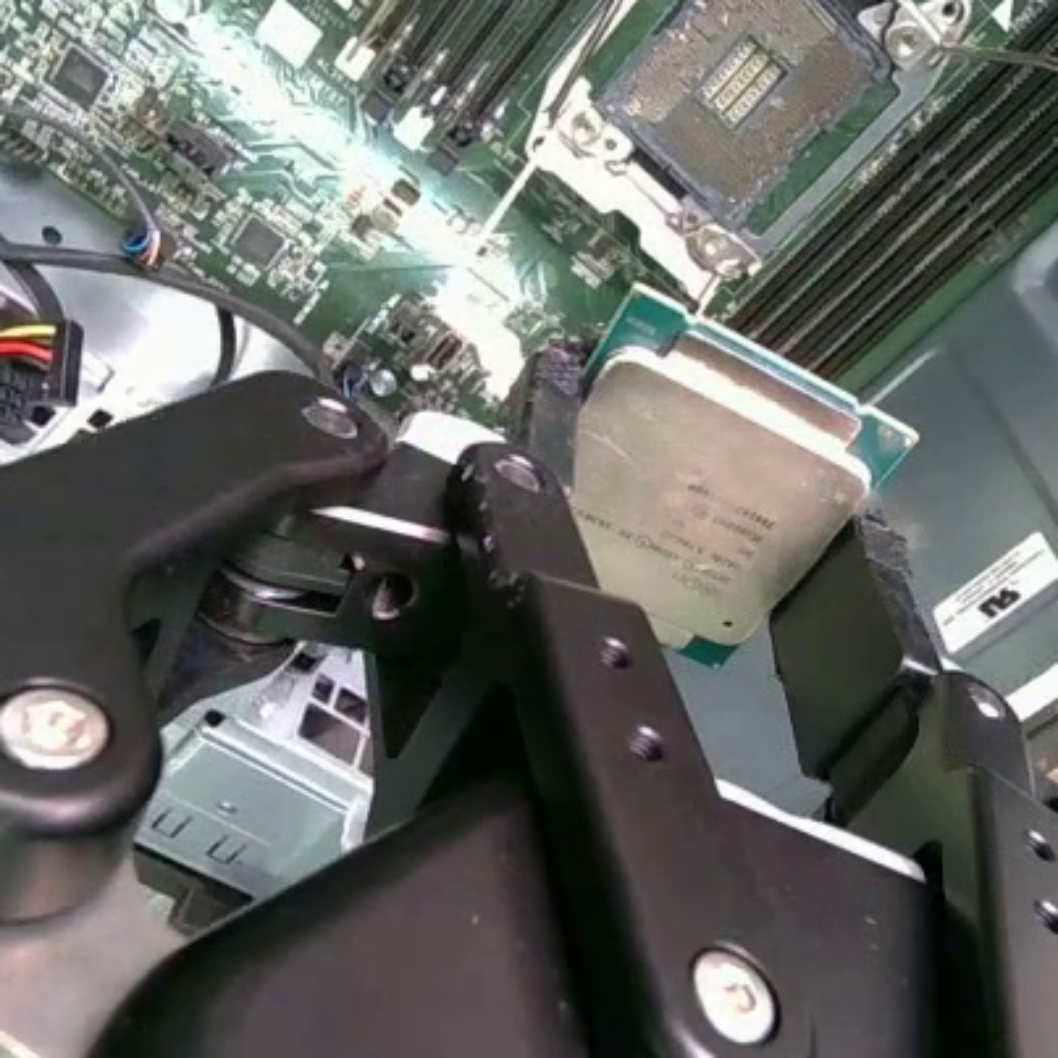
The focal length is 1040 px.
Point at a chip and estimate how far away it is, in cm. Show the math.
Pixel: (762, 61)
Endpoints: (676, 10), (809, 144)
Apparent size = sqrt((809 - 676)^2 + (144 - 10)^2) = 189 px
Actual size: about 4.8 cm
Depth = focal length * actual size / apparent size = 1040 * 4.8 / 189 = 26.4 cm
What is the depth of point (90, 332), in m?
0.325
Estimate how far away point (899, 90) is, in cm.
26.8
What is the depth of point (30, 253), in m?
0.277
